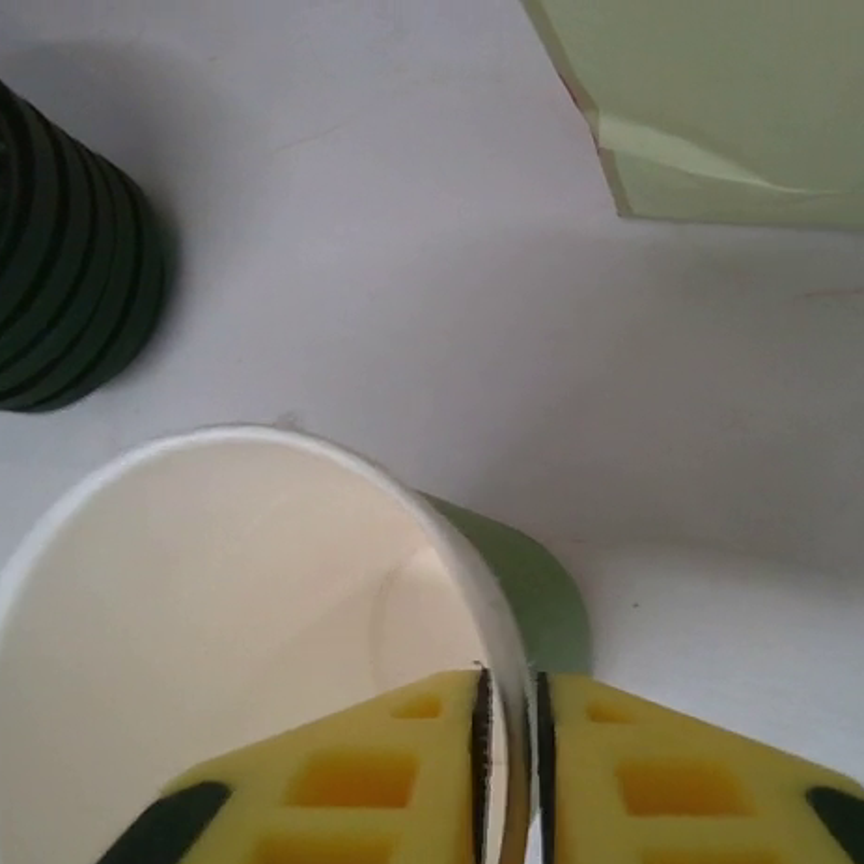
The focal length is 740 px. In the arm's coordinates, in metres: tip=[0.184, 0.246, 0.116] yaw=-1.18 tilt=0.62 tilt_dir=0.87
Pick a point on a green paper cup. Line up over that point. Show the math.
Green paper cup: at (234, 583)
Going straight down, the gripper lands at: (516, 710)
Offset right in the image: about -0.064 m
Offset up in the image: about 0.011 m
Image right, in the arm's axes = (cos(yaw), sin(yaw)) = (cos(-1.18), sin(-1.18)) = (0.381, -0.925)
Image up, in the arm's axes = (-sin(yaw), cos(yaw)) = (0.925, 0.381)
Move = offset right * image right + offset up * image up = -0.064 * (0.381, -0.925) + 0.011 * (0.925, 0.381) = (-0.014, 0.063) m
New position = tip + move = (0.184, 0.246) + (-0.014, 0.063) = (0.170, 0.309) m
Length of the move = sqrt((-0.014)^2 + 0.063^2) = 0.065 m
Lined up already (within 0.02 m)? 0.065 >= 0.02, so no
